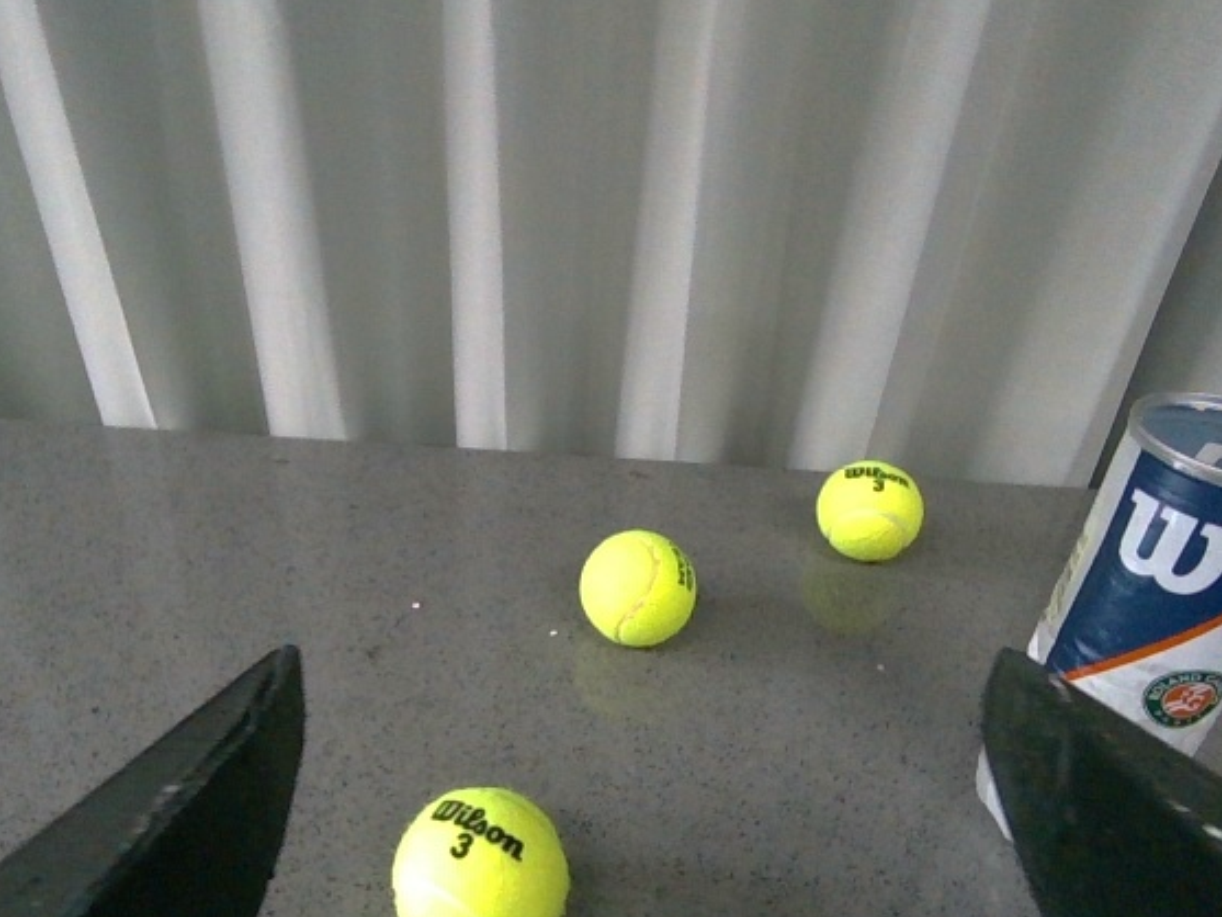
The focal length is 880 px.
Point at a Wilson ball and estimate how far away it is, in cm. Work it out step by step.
Location: (481, 878)
Endpoints: (391, 881), (571, 881)
Span in the image = 571 - 391 = 180 px
Real span ≈ 6.8 cm
Distance from the camera = focal length * real span / span in the image = 880 * 6.8 / 180 = 33.2 cm
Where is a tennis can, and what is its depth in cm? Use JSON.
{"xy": [1161, 597], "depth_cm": 31.4}
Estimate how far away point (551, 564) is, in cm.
57.9
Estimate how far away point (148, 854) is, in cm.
6.8
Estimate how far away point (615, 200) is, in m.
0.611
